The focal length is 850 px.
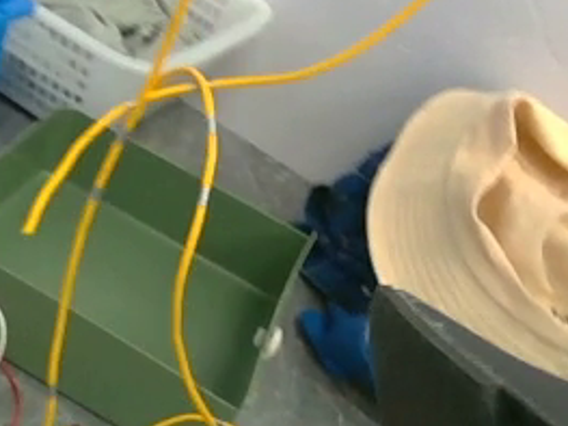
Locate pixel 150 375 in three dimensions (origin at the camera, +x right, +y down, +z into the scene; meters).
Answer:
(-0.069, 0.083, 0.429)

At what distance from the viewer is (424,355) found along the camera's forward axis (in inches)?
4.95

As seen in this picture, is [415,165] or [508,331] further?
[415,165]

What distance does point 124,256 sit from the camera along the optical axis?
572 millimetres

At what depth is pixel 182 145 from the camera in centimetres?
72.9

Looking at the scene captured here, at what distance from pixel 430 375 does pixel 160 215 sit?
49.0 cm

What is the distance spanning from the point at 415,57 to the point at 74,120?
324 millimetres

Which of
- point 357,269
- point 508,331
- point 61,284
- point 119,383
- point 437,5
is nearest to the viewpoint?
point 119,383

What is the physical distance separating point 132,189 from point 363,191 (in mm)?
180

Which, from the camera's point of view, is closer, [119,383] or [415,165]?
[119,383]

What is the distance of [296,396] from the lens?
1.791ft

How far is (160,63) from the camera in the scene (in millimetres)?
587

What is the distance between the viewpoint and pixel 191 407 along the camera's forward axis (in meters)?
0.43

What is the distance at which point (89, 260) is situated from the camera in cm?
55.0

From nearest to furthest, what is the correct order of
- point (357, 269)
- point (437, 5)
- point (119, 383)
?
point (119, 383), point (357, 269), point (437, 5)

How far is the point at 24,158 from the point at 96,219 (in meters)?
0.07

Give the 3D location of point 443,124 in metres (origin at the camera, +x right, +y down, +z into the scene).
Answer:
(0.118, -0.067, 0.664)

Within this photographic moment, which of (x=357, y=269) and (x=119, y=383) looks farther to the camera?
(x=357, y=269)

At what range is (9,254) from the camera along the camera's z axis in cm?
51.9

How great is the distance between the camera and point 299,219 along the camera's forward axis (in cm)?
72.1

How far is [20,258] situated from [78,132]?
4.31 inches

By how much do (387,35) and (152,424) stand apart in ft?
1.45

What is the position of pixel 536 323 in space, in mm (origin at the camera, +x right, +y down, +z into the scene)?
(156, 69, 559)
